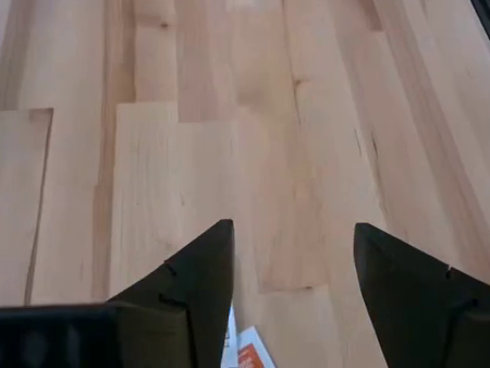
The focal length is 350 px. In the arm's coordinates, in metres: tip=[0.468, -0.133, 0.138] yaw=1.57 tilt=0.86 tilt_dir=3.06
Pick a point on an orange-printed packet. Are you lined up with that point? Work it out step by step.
Orange-printed packet: pixel (249, 347)
Spot straight below the gripper: (265, 300)
Error right in the picture ≈ -0.008 m
Error up in the picture ≈ -0.025 m
Picture right, in the arm's axes = (cos(yaw), sin(yaw)) = (cos(1.57), sin(1.57)) = (0.001, 1.000)
Picture up, in the arm's axes = (-sin(yaw), cos(yaw)) = (-1.000, 0.001)
Move = error right × picture right + error up × picture up = -0.008 × (0.001, 1.000) + (-0.025) × (-1.000, 0.001) = (0.025, -0.008) m
Target = tip + move = (0.468, -0.133) + (0.025, -0.008) = (0.493, -0.141) m
Distance to move = √(0.025² + (-0.008)²) = 0.026 m
Lined up (within 0.02 m)? 0.026 ≥ 0.02, so no
